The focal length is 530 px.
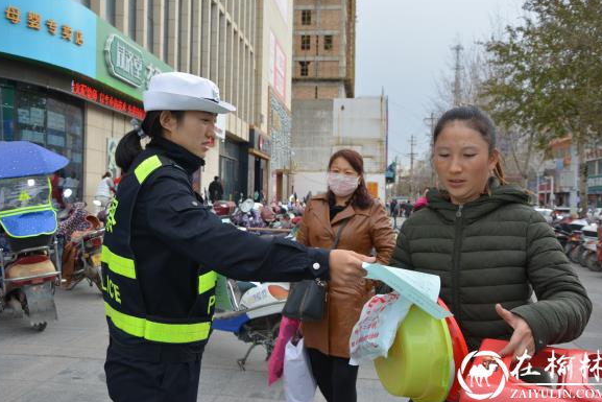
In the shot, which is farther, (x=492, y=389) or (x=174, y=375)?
(x=174, y=375)

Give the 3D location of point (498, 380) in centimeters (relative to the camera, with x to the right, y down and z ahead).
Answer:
(49, 45, 131)

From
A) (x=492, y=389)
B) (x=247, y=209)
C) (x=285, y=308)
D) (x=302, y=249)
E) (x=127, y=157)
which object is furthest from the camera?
(x=247, y=209)

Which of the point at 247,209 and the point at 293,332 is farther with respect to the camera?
the point at 247,209

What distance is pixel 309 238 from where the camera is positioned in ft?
10.7

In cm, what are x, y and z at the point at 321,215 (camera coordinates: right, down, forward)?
(13, 9, 324)

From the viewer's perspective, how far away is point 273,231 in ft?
25.4

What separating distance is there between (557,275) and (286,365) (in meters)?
1.84

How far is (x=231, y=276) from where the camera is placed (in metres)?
1.67

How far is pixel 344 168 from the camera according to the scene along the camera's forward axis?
11.1 ft

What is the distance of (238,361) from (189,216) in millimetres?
3352

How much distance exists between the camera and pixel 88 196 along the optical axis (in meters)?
13.3

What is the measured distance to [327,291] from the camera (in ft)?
9.81

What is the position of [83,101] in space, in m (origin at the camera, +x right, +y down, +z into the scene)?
(-5.47, -2.50, 13.24)

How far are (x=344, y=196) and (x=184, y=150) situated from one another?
5.20ft

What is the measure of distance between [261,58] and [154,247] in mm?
31134

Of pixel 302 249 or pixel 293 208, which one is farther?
pixel 293 208

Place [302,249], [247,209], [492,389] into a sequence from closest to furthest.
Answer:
[492,389] < [302,249] < [247,209]

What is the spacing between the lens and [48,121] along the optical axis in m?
12.1

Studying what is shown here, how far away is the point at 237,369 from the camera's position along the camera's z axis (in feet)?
15.4

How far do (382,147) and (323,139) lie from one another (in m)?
6.00

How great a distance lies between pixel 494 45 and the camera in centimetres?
1813

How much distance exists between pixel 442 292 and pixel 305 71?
2389 inches
